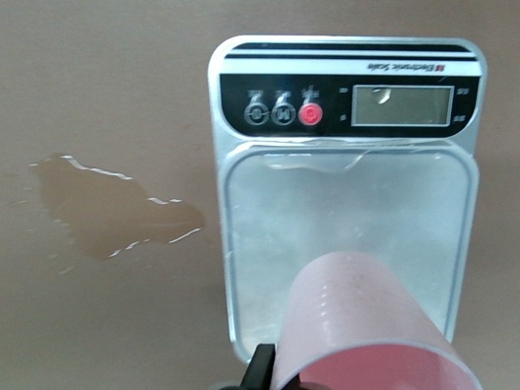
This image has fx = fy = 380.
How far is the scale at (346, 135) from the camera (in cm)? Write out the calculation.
Real span ≈ 14.3 cm
Opposite edges: (220, 198), (475, 198)
Span in the image = 475 - 220 = 255 px
Depth = focal length · real span / span in the image = 380 · 14.3 / 255 = 21.3 cm
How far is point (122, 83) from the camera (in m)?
0.22
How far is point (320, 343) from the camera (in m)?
0.13
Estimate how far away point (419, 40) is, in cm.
20.0
